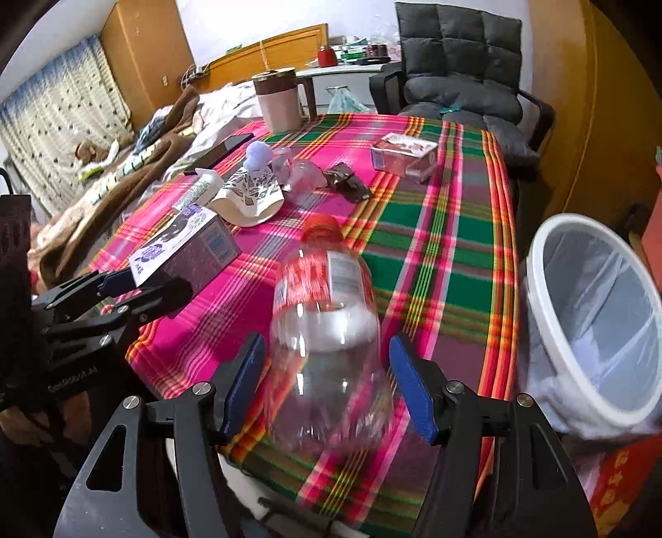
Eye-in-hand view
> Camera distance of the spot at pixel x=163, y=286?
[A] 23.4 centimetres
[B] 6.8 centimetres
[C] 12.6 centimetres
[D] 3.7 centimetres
[C] 12.6 centimetres
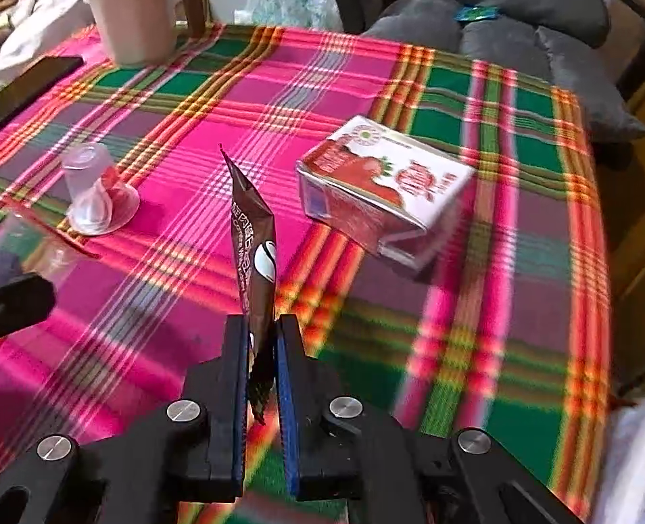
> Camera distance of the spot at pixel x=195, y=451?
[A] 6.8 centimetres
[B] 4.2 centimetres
[A] 6.8 centimetres
